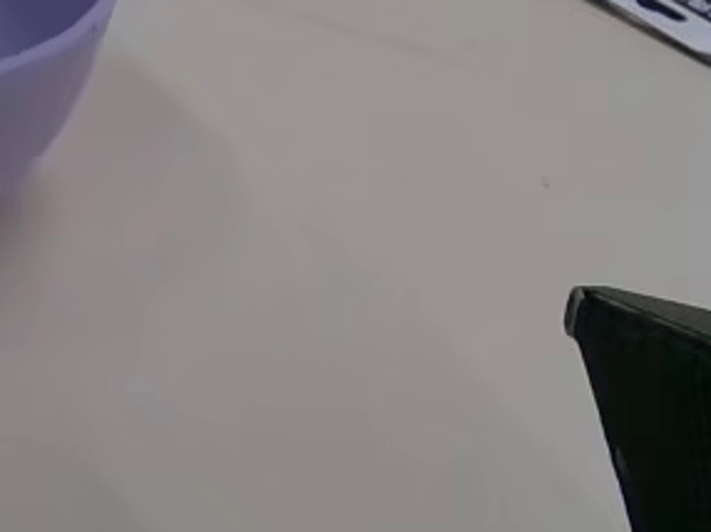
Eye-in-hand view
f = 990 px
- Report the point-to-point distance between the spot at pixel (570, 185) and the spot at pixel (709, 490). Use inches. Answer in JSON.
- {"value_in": 8.2}
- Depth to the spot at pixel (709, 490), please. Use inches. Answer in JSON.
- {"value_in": 3.2}
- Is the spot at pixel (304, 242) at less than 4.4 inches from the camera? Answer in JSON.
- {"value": false}
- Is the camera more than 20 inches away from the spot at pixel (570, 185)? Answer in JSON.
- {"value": false}
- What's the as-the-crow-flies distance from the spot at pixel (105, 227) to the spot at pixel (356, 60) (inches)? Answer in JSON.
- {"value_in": 5.0}
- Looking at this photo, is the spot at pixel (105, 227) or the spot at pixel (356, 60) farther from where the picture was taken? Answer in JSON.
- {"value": "spot at pixel (356, 60)"}
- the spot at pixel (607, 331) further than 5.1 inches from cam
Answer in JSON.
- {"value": false}
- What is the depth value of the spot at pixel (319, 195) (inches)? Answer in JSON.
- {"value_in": 9.8}
